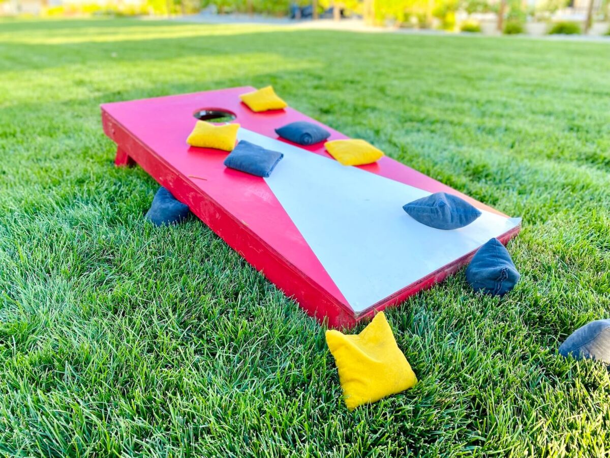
What depth would a depth sensor at the camera report for the yellow bean bag in grass near (370,363) in millimeters? Format: JSON
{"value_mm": 945}
Tell me the width of the yellow bean bag in grass near (370,363) in the real world. Measure in millimeters. Format: JSON
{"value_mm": 153}
